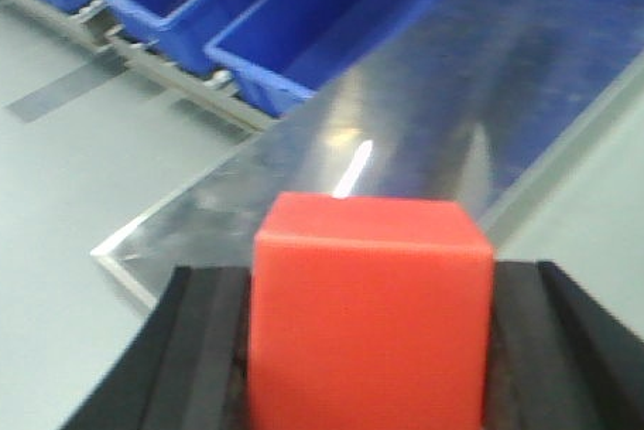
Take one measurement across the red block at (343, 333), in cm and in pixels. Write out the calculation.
Actual size ≈ 3.4 cm
Edge pixels: (249, 328), (487, 342)
Size in the image = √((487 − 249)² + (342 − 328)²) = 238 px
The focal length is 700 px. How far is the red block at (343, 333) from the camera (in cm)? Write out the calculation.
Depth = focal length × actual size / size in the image = 700 × 3.4 / 238 = 10.0 cm
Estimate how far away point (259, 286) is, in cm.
9.7
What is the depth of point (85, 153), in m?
1.631
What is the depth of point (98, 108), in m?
1.766
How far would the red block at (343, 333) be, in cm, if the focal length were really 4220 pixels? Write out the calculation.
Depth = focal length × actual size / size in the image = 4220 × 3.4 / 238 = 60.3 cm
